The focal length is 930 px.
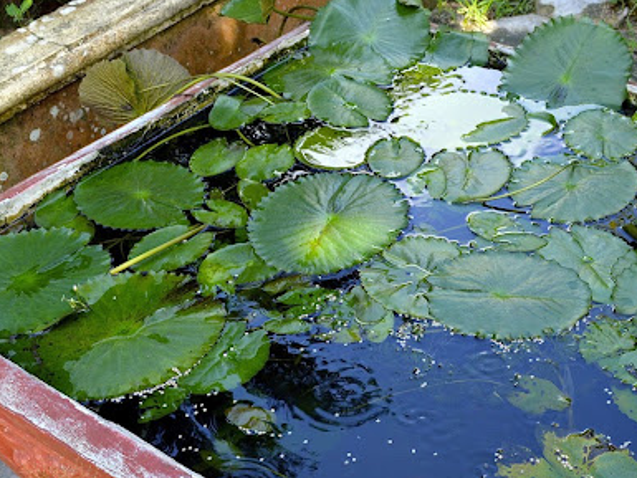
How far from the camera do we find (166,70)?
144 cm

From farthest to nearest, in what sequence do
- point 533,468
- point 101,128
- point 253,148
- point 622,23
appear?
point 622,23 → point 101,128 → point 253,148 → point 533,468

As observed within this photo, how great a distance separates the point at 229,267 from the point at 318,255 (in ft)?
0.37

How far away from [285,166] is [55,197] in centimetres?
32

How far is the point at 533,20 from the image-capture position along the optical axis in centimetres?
256

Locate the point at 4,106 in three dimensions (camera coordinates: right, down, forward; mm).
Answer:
(-491, -205, 1503)

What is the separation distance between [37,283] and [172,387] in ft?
0.80

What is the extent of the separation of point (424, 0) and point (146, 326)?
1.61 meters

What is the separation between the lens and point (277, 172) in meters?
1.34

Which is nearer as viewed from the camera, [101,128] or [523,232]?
[523,232]

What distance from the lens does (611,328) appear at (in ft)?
3.53

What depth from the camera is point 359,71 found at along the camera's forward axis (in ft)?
4.96

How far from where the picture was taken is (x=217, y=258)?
1.20 m

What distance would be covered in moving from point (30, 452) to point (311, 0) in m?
1.25

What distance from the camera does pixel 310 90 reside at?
1.46 m

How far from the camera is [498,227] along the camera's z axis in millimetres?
1221

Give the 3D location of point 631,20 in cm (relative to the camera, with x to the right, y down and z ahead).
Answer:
(86, -60, 257)

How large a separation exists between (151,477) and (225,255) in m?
0.40

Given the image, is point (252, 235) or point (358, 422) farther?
point (252, 235)

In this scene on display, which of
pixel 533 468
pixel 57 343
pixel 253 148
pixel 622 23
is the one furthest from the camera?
pixel 622 23

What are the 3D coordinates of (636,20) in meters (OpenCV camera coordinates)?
(0.87, -0.60, 2.57)

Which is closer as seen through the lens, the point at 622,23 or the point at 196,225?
the point at 196,225

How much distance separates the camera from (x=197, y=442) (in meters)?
1.00
